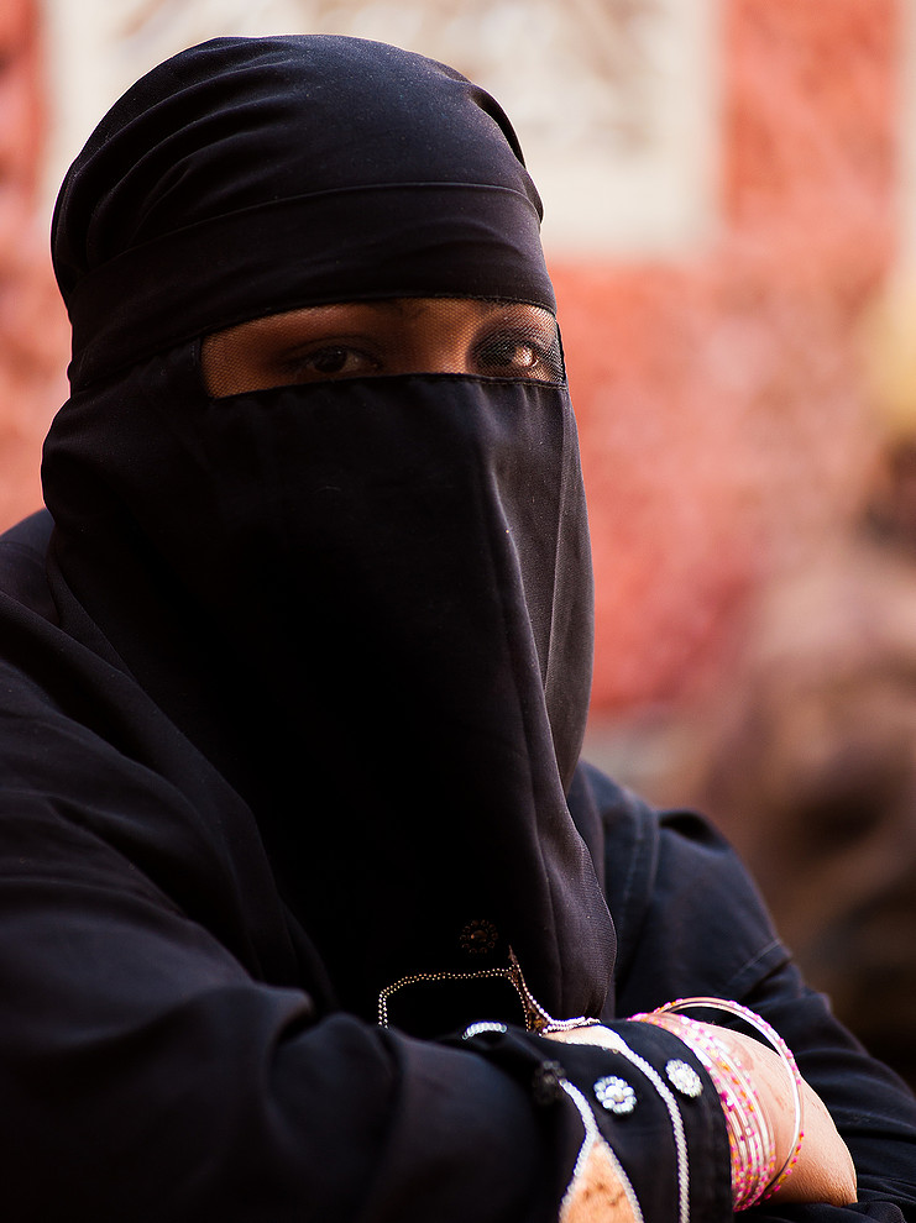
Q1. Say how far the pink beaded bracelet at (781,1053) is from the black face veil at (340,512). (Unit: centimeters) Answer in a sentence.
A1. The direct distance between the pink beaded bracelet at (781,1053) and the black face veil at (340,512) works out to 22.0 centimeters.

Q2. How long is the pink and white bracelet at (738,1095)? (Unit: centimeters) Answer in a sentence.
A2. The overall length of the pink and white bracelet at (738,1095) works out to 6.1 centimeters.

